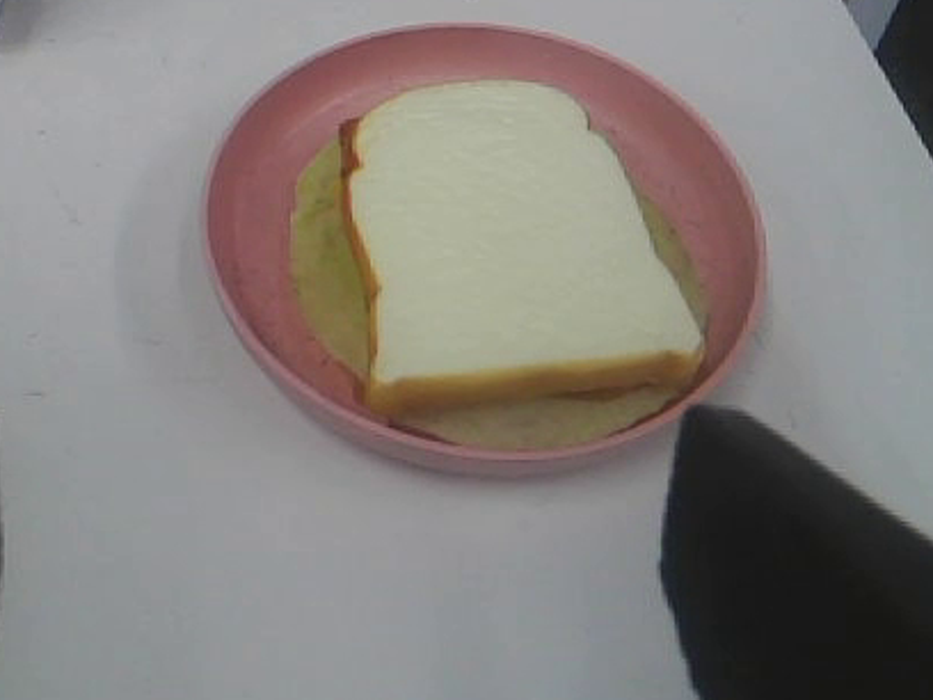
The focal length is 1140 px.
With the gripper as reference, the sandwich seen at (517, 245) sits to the right.
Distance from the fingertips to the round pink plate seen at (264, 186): 335 mm.
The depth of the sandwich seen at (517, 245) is 388 mm.
